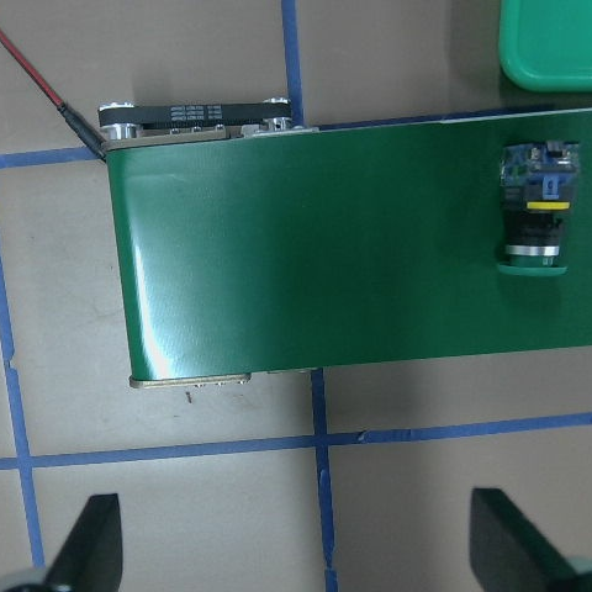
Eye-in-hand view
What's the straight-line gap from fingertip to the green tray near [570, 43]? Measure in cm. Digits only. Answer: 40.7
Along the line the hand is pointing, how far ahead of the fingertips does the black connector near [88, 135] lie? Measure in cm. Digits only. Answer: 27.4
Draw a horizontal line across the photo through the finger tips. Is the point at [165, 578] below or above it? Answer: below
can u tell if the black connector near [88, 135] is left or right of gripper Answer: left
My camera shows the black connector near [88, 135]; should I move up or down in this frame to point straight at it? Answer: up
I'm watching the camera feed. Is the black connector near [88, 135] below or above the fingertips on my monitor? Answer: above
